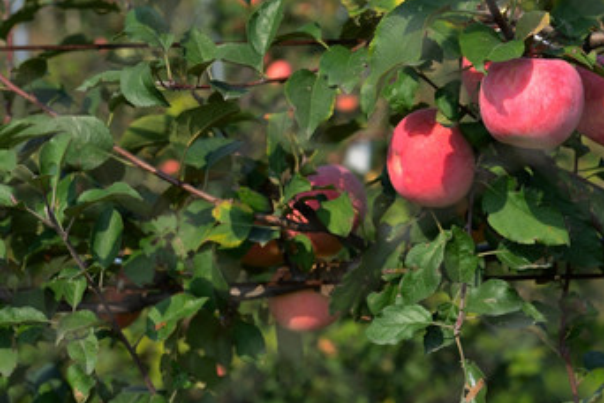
The camera is separated from the ripe red apple @ <532, 101> by 1.24 m.
From the lens, the surface at <601, 2> is about 1.31 m away.
The distance from the camera to the surface at <311, 299> is 1.61 m.
The camera is separated from the surface at <440, 165> by 1.36 m.
The ripe red apple @ <532, 101> and the surface at <601, 2> are 0.12 m apart.
